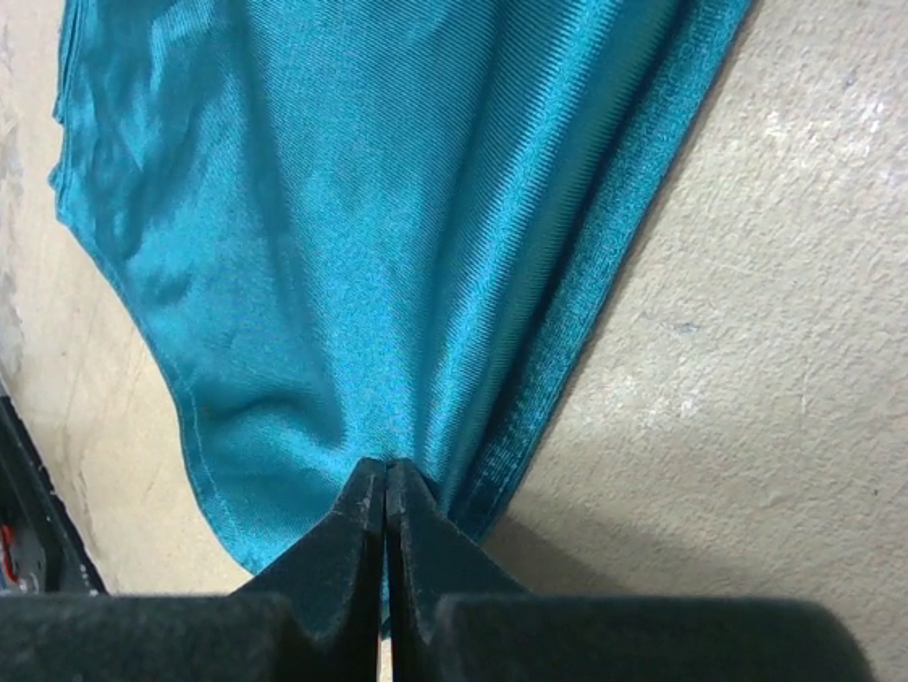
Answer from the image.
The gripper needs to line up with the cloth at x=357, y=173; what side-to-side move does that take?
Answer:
left 0.6 cm
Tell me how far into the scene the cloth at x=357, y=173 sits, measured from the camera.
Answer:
14.9 cm
